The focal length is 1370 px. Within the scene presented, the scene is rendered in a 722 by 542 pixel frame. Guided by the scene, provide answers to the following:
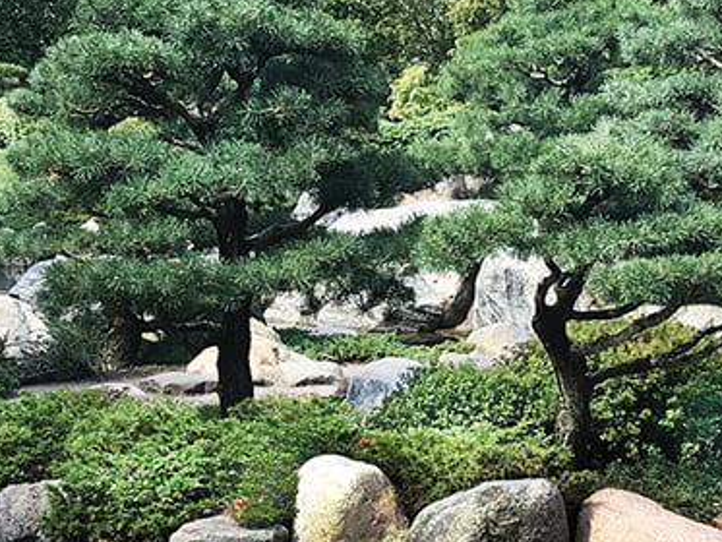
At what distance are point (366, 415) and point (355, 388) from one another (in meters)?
1.15

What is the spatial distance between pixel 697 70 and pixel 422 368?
599 centimetres

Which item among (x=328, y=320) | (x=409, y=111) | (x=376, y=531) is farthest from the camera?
(x=409, y=111)

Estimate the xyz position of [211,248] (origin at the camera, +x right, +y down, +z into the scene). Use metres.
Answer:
(-1.10, -0.16, 10.12)

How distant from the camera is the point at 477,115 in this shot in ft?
48.6

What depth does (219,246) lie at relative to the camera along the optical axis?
30.8 ft

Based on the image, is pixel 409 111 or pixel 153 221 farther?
pixel 409 111

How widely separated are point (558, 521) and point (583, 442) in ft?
3.25

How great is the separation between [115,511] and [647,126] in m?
7.38

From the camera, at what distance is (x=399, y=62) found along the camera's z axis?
25.4 meters

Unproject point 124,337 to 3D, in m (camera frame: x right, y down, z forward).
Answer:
(-2.21, 0.63, 12.79)

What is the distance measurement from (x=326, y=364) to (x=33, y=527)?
15.1 feet

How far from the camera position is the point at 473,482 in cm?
763

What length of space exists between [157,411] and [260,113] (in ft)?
6.62

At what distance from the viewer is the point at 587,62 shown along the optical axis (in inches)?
563

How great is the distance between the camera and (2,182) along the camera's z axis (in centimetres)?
1979

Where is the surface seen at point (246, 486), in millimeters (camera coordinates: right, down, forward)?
(-640, 1209, 7624)

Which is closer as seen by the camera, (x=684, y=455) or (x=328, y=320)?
(x=684, y=455)

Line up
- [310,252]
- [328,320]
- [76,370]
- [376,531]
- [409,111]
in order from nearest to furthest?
[376,531], [310,252], [76,370], [328,320], [409,111]

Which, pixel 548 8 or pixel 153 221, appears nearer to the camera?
pixel 153 221

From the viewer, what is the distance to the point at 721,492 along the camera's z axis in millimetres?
7866

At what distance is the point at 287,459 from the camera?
7795 millimetres

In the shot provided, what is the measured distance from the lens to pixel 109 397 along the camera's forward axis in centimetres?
938
